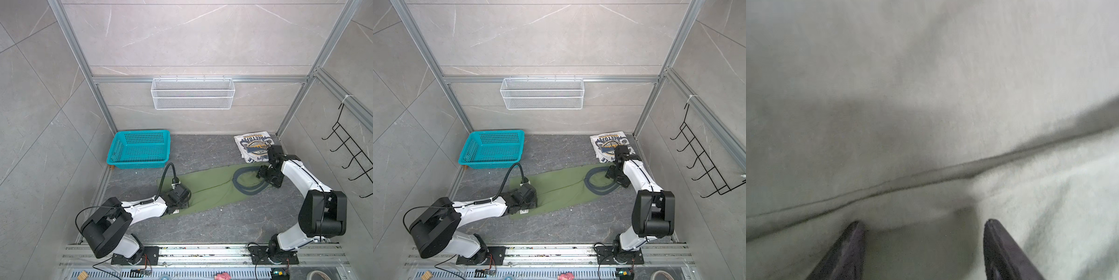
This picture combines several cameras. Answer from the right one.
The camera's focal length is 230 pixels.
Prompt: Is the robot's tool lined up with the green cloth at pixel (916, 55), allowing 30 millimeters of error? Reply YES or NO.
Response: NO.

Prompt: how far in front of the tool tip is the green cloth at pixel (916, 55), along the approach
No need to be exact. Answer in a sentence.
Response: The forward distance from the fingertips along the gripper's pointing direction to the green cloth at pixel (916, 55) is 4 centimeters.

